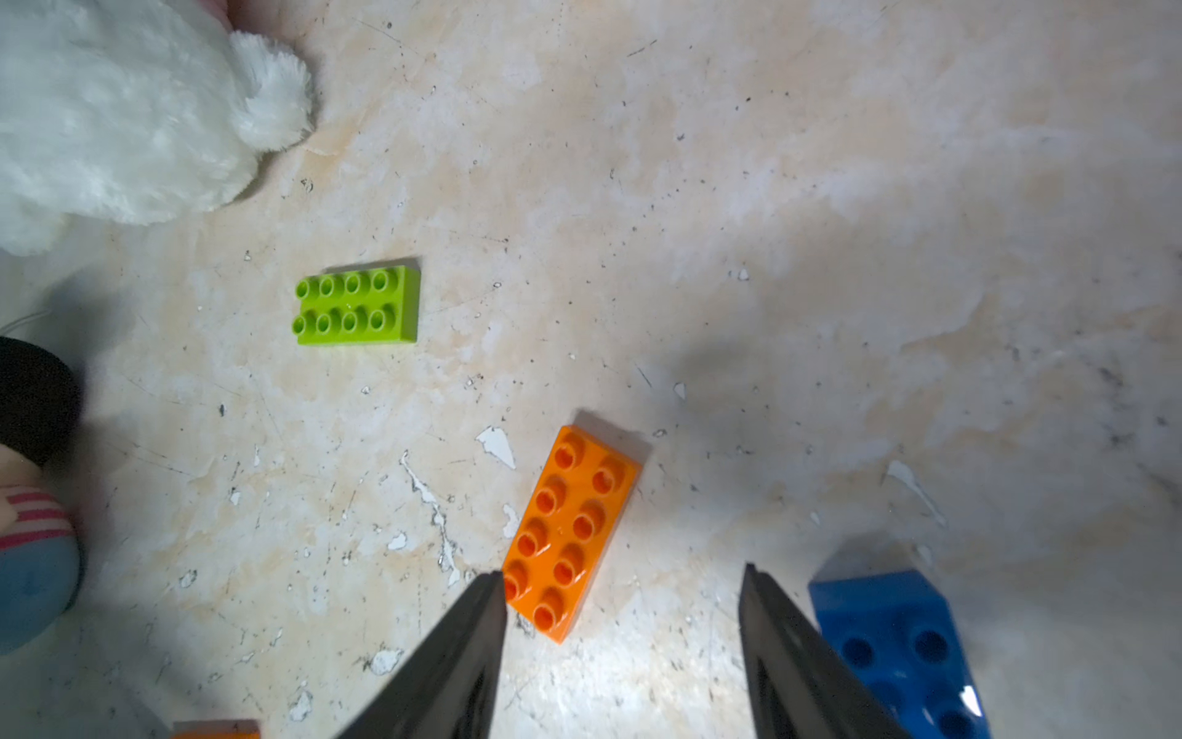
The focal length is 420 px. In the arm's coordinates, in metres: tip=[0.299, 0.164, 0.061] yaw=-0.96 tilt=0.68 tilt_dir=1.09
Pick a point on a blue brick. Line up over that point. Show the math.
Blue brick: pixel (896, 632)
Where the gripper would land: (659, 539)
Gap right in the picture: about 0.064 m
Gap up in the picture: about -0.011 m
Picture right, in the arm's axes = (cos(yaw), sin(yaw)) = (cos(-0.96), sin(-0.96)) = (0.574, -0.819)
Picture up, in the arm's axes = (-sin(yaw), cos(yaw)) = (0.819, 0.574)
Move = gap right * picture right + gap up * picture up = 0.064 * (0.574, -0.819) + (-0.011) * (0.819, 0.574) = (0.028, -0.059) m
Target = tip + move = (0.299, 0.164) + (0.028, -0.059) = (0.327, 0.105) m
Length of the move = sqrt(0.028^2 + (-0.059)^2) = 0.065 m
Already lined up (within 0.02 m)? 0.065 >= 0.02, so no
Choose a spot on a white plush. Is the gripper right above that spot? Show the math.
White plush: pixel (116, 116)
Where the gripper would land: (659, 539)
Gap right in the picture: about -0.193 m
Gap up in the picture: about 0.143 m
Picture right, in the arm's axes = (cos(yaw), sin(yaw)) = (cos(-0.96), sin(-0.96)) = (0.574, -0.819)
Picture up, in the arm's axes = (-sin(yaw), cos(yaw)) = (0.819, 0.574)
Move = gap right * picture right + gap up * picture up = -0.193 * (0.574, -0.819) + 0.143 * (0.819, 0.574) = (0.006, 0.240) m
Target = tip + move = (0.299, 0.164) + (0.006, 0.240) = (0.305, 0.404) m
Length of the move = sqrt(0.006^2 + 0.240^2) = 0.240 m
Lined up (within 0.02 m)? 0.240 >= 0.02, so no
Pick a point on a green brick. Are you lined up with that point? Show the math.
Green brick: pixel (359, 306)
Where the gripper would land: (659, 539)
Gap right in the picture: about -0.132 m
Gap up in the picture: about 0.084 m
Picture right, in the arm's axes = (cos(yaw), sin(yaw)) = (cos(-0.96), sin(-0.96)) = (0.574, -0.819)
Picture up, in the arm's axes = (-sin(yaw), cos(yaw)) = (0.819, 0.574)
Move = gap right * picture right + gap up * picture up = -0.132 * (0.574, -0.819) + 0.084 * (0.819, 0.574) = (-0.007, 0.156) m
Target = tip + move = (0.299, 0.164) + (-0.007, 0.156) = (0.292, 0.320) m
Length of the move = sqrt((-0.007)^2 + 0.156^2) = 0.156 m
Lined up (within 0.02 m)? 0.156 >= 0.02, so no
